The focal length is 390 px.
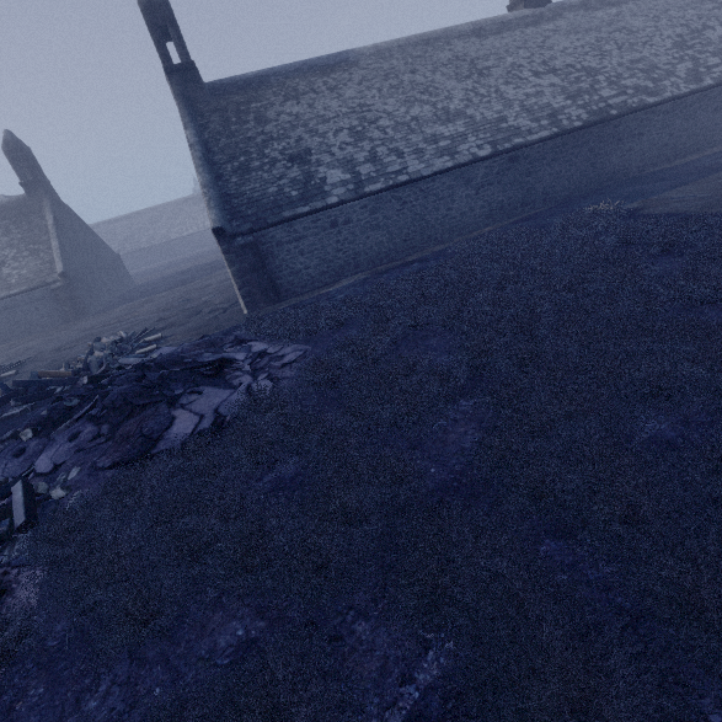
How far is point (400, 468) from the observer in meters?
4.70

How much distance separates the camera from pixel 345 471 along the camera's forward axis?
456cm

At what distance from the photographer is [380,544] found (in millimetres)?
3801

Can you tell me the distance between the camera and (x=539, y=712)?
2.36 m

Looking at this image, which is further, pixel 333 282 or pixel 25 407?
pixel 333 282

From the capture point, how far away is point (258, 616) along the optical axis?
12.6ft

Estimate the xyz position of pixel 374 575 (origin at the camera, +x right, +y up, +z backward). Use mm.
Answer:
(130, -1986, -3705)

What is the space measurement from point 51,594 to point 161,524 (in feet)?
3.85

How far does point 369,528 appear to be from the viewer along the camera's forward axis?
4.01 m

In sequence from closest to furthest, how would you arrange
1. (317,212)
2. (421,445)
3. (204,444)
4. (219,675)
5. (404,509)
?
1. (219,675)
2. (404,509)
3. (421,445)
4. (204,444)
5. (317,212)

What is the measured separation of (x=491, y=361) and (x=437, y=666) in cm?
416

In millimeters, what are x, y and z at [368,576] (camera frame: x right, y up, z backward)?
(73, -2002, -3715)

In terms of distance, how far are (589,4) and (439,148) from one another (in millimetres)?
15496

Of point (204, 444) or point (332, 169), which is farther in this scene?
point (332, 169)

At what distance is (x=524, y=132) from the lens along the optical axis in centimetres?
1654

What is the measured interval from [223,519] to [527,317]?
20.6 feet

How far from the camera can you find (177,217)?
70.9 m

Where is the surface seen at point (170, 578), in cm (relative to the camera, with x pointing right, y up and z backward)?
(-192, -219, -409)

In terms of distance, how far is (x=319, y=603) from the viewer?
359 centimetres

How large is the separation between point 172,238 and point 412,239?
6503 centimetres

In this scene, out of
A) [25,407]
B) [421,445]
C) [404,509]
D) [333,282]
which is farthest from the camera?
[333,282]

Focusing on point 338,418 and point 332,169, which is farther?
point 332,169

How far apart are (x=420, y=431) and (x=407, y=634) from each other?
2736 mm
